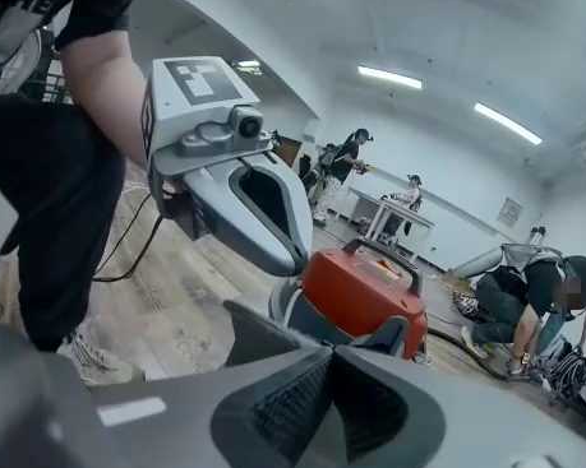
What's the camera's distance to the red vacuum cleaner at pixel (360, 299)? Use a full sentence.
Answer: The scene depth at the red vacuum cleaner at pixel (360, 299) is 20 cm.
How far away does the spot at pixel (346, 306) sit from the point where this was shot? Use a full sentence.
Answer: The spot at pixel (346, 306) appears at a camera distance of 21 cm.
What depth would a depth sensor at the camera report for the spot at pixel (263, 149)? Use a full sentence.
Answer: The spot at pixel (263, 149) lies at roughly 18 cm from the camera.
